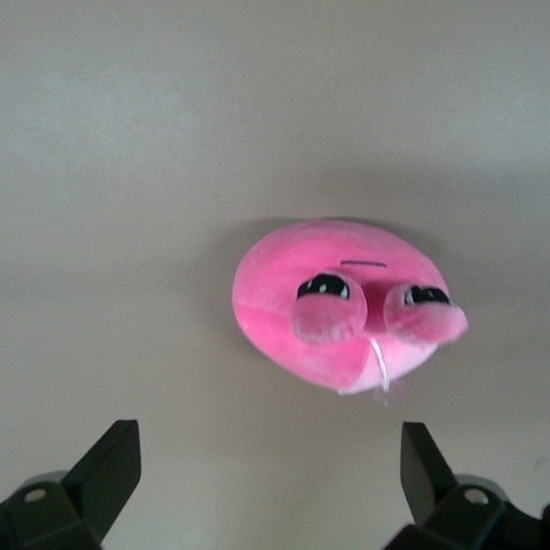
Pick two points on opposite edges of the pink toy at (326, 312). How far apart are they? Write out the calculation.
Physical size ≈ 15.0 cm
Edge pixels: (268, 356), (414, 248)
Apparent size = √((414 − 268)² + (356 − 248)²) = 182 px
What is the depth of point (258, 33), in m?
0.39
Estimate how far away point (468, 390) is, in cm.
50.8
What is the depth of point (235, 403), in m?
0.49
